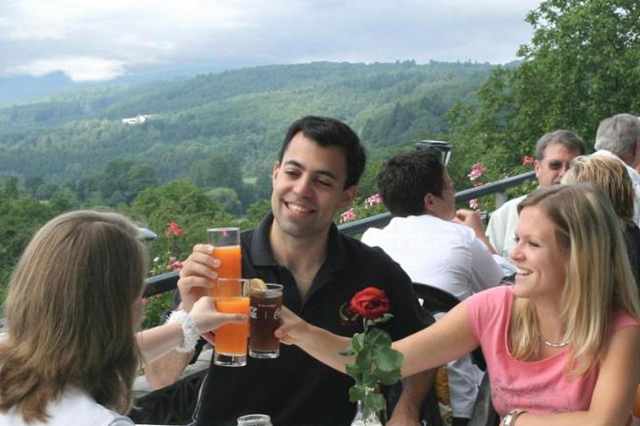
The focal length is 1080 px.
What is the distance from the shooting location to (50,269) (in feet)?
4.52

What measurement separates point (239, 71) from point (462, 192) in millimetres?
39163

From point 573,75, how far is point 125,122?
17.8m

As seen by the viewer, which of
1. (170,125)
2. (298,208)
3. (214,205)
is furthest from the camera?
(170,125)

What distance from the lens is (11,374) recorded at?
136cm

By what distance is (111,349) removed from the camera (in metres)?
1.37

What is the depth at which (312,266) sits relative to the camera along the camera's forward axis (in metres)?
2.35

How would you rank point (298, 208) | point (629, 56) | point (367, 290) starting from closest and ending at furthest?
point (367, 290)
point (298, 208)
point (629, 56)

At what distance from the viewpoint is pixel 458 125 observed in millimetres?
29209

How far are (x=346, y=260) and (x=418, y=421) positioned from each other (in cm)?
38

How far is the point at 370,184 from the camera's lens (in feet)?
16.9

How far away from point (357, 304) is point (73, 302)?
51 centimetres

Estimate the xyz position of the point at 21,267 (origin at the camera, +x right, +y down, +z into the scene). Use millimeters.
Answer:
(-388, 71, 1406)

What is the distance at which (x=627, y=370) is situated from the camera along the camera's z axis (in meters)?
1.86

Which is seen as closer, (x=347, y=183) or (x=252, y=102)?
(x=347, y=183)

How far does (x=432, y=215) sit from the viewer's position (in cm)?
327

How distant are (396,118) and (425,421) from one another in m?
22.1

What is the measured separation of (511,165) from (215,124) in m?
10.7

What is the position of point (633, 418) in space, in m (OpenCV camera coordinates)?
(0.64, 0.42, 2.16)

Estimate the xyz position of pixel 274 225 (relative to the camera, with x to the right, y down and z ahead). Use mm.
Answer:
(-100, 27, 2363)

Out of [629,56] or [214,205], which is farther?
[629,56]

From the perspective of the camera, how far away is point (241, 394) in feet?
7.44
